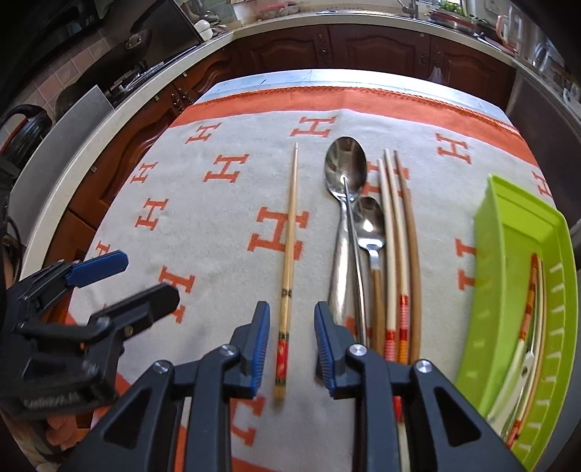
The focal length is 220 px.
point-to-point distance the spot at pixel x=160, y=341–the spot at pixel x=258, y=377 (cm): 13.8
closer to camera (the spot at pixel x=210, y=270 vs the spot at pixel x=181, y=194): spot at pixel x=210, y=270
distance from camera to the spot at pixel x=429, y=267 (cm): 14.5
camera depth of the spot at pixel x=160, y=341 (cm): 16.0
